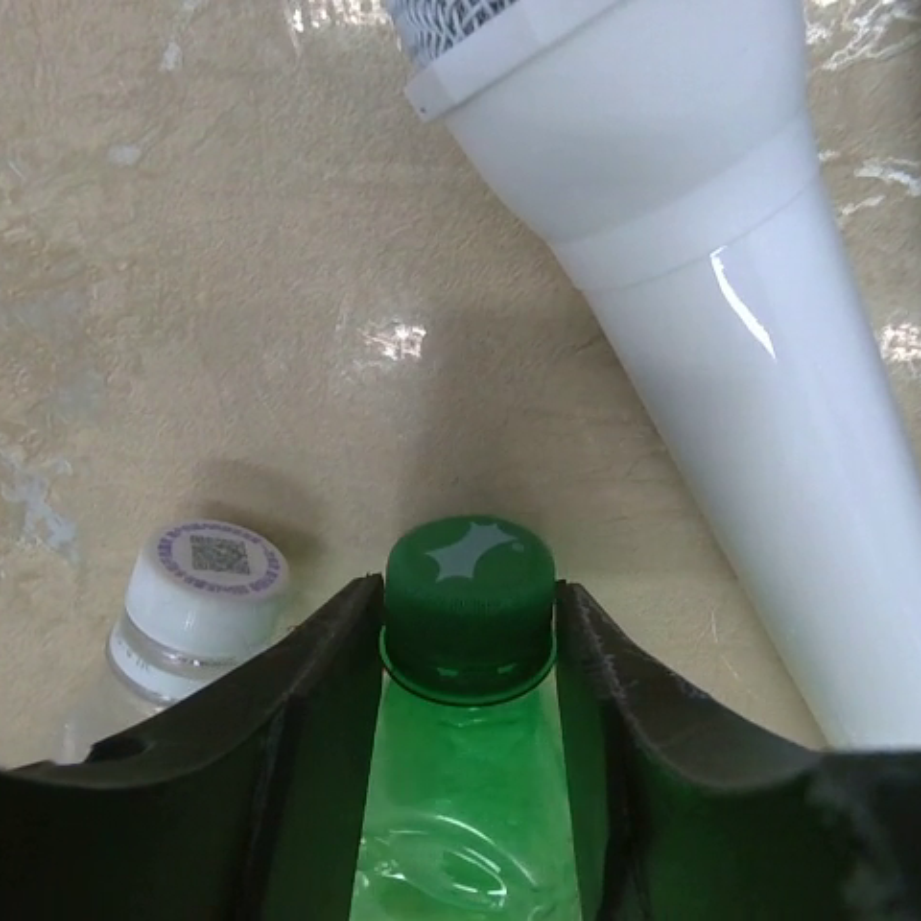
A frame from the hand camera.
- the green bottle or the long white tube at <639, 129> farther away: The green bottle.
- true width of the white cap at <210, 580>: 2.8 centimeters.
- measured distance the long white tube at <639, 129> to the white cap at <210, 580>: 11.1 centimeters.
